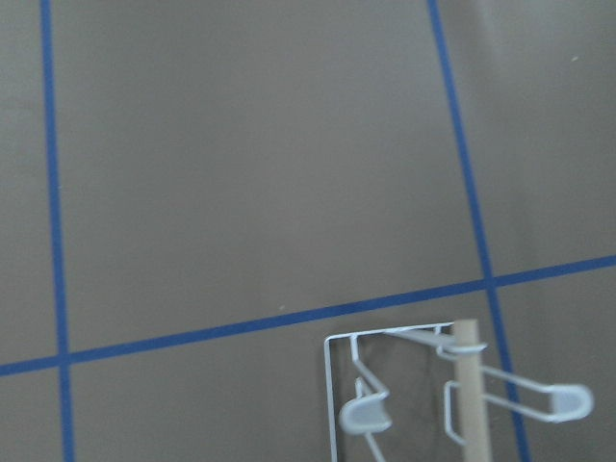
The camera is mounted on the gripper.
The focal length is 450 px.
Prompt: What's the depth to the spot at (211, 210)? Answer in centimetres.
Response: 43.6 centimetres

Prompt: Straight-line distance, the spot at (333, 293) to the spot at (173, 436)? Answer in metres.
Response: 0.194 metres

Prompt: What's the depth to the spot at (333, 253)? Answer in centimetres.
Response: 43.4 centimetres

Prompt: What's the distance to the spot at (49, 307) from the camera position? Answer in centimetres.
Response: 41.6 centimetres

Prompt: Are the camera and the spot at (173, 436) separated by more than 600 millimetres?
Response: Nope

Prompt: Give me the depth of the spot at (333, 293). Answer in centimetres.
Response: 42.8 centimetres

